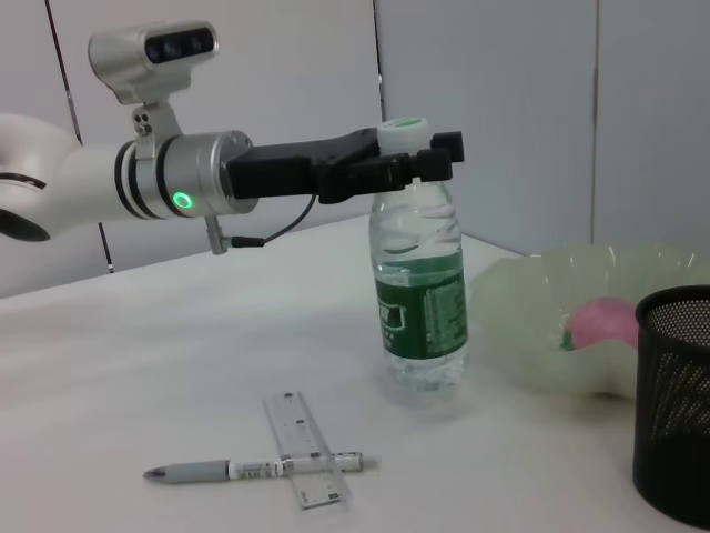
Which is more close to camera, the point at (497, 361) or the bottle at (418, 291)?
the bottle at (418, 291)

how far is the bottle at (418, 291) from the pink peach at (602, 320) in real life
5.1 in

I'd like the distance from the camera to the pink peach at (602, 320).
18.0 in

